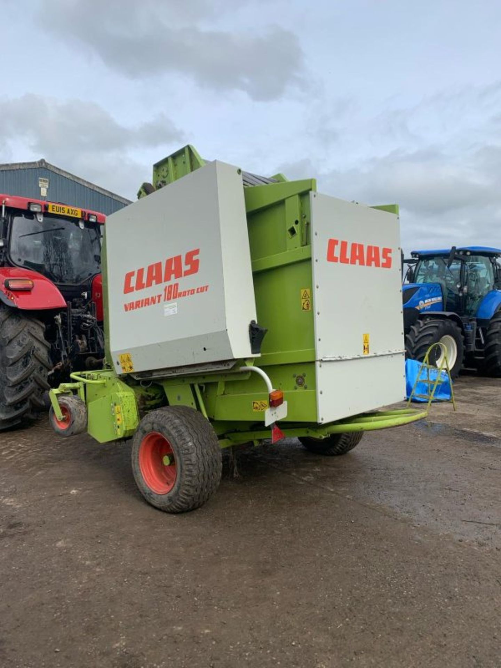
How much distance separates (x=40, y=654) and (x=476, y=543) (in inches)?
88.7

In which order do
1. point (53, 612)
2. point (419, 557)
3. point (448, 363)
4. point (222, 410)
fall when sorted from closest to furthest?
1. point (53, 612)
2. point (419, 557)
3. point (222, 410)
4. point (448, 363)

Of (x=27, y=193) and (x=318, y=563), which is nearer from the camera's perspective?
(x=318, y=563)

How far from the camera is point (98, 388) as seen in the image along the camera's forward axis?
400 cm

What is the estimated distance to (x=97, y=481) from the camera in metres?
3.85

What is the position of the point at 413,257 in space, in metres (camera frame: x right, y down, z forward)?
(3.41, -1.60, 10.30)

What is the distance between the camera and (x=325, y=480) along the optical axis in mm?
3822

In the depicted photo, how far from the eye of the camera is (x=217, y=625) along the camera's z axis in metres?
2.09

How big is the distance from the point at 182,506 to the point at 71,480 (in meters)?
1.22

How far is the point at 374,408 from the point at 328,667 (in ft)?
5.91

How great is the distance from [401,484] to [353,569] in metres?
1.38

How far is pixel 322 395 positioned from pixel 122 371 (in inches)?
62.8

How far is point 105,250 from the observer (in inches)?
155

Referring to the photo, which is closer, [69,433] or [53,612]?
[53,612]

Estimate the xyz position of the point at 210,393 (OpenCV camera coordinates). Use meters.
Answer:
(-0.28, 0.41, 3.42)

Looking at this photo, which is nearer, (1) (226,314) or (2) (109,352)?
(1) (226,314)

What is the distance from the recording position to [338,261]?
308 cm

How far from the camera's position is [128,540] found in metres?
2.86

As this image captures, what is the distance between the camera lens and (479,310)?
9.59m

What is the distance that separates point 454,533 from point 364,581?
824 millimetres

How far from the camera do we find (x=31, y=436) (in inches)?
201

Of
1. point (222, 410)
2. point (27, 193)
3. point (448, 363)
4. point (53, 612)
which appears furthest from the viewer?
point (27, 193)

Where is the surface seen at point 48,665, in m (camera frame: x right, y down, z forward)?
(-0.76, 1.26, 1.87)
